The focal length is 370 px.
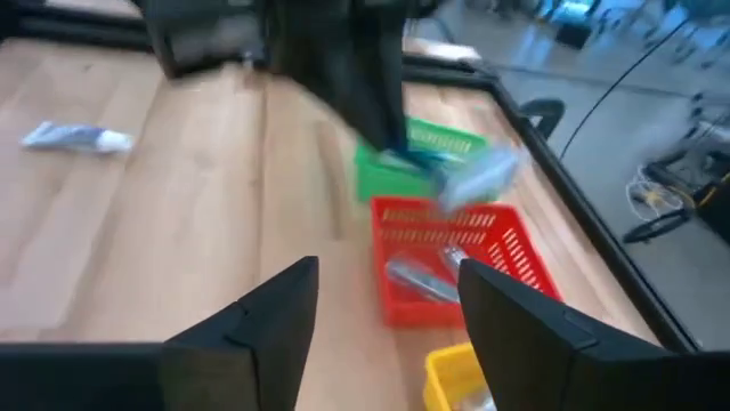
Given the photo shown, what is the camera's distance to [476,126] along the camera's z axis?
0.576 meters

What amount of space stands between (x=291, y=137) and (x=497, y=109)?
0.369m

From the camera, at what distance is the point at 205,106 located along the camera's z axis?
18.51 inches

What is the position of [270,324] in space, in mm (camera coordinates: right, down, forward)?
(-16, 21, 65)

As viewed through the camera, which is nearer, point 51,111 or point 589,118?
point 51,111

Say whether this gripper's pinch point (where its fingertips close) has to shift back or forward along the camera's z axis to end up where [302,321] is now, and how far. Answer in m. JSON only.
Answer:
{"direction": "back", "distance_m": 0.024}

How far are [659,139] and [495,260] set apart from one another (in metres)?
3.080

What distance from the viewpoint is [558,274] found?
1.313 feet

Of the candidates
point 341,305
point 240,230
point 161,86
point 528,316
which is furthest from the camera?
point 161,86

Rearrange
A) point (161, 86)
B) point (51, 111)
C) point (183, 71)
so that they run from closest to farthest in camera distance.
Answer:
point (183, 71) < point (51, 111) < point (161, 86)

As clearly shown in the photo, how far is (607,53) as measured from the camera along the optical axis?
3699 millimetres

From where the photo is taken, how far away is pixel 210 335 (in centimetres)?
6.0

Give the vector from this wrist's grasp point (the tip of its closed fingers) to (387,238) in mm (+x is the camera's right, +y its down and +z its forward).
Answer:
(15, 12, 261)

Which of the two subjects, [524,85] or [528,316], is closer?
[528,316]

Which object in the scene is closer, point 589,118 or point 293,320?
point 293,320

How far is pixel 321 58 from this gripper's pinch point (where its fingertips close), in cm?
12.4

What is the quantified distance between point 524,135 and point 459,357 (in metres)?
0.426

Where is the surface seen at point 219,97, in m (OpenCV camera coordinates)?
(-0.188, -0.146, 0.487)

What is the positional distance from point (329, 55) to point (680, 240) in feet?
7.681

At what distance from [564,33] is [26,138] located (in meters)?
4.339

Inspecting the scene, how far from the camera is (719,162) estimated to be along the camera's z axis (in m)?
2.409

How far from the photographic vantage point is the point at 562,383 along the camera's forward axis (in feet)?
0.202

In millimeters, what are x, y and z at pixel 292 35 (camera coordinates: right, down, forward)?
(-33, -82, 175)

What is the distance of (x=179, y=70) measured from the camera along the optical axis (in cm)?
17.4

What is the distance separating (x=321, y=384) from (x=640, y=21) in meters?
5.268

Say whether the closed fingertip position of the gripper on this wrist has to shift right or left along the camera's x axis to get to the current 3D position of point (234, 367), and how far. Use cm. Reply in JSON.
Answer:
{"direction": "left", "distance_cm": 2.8}

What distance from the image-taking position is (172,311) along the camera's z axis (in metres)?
0.288
